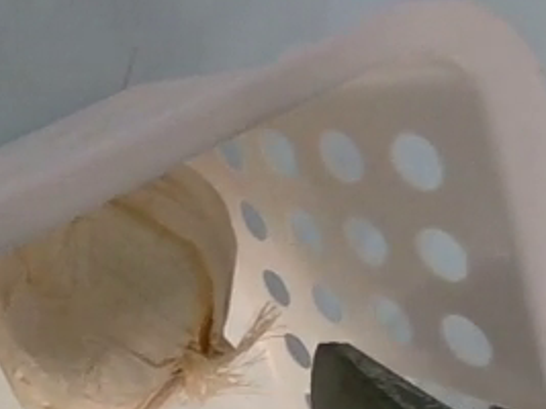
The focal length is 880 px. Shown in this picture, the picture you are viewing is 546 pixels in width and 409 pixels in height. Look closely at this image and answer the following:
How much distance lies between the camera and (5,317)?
15.7 cm

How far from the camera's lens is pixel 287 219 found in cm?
17.1

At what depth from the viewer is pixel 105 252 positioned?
15.7cm

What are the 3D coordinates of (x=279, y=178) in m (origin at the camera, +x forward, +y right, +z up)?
(0.167, 0.000, 0.005)

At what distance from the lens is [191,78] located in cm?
18.1

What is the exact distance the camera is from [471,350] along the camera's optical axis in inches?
5.87

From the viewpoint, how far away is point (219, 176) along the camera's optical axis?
0.585 ft

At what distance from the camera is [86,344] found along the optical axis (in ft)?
0.522

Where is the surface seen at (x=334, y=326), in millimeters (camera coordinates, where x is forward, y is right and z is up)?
(176, 11, -24)

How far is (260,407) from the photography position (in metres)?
0.203

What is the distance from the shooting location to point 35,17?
164 millimetres

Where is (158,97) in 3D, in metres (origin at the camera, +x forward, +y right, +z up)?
(0.171, -0.023, 0.021)

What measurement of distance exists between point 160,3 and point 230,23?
1.7cm
